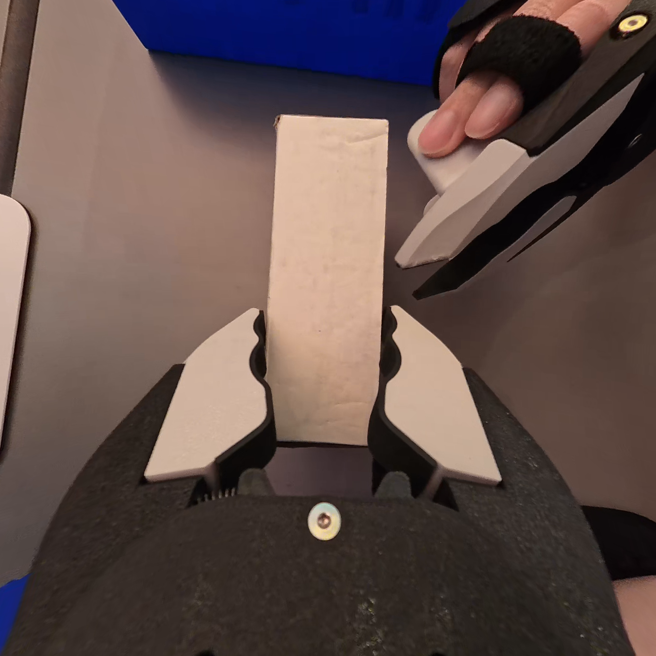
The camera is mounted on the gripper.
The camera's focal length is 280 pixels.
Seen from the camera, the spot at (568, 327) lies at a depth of 9 inches.
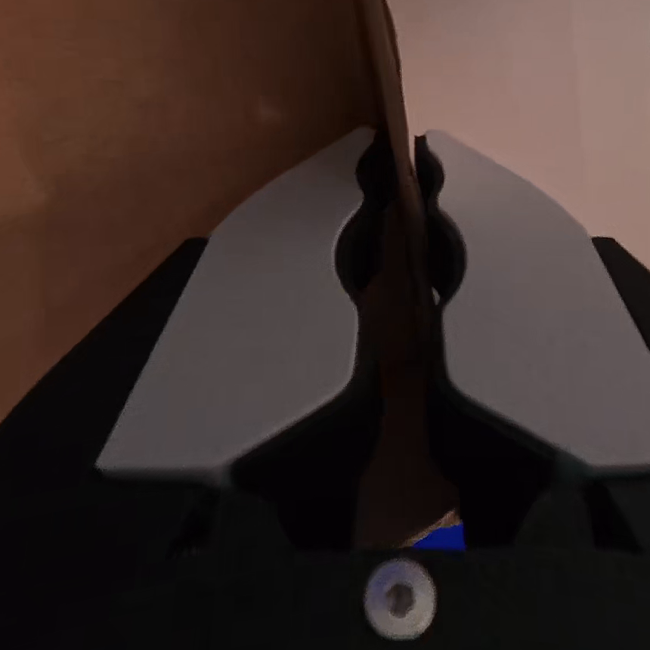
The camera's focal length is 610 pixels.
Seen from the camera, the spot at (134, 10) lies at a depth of 4 inches.
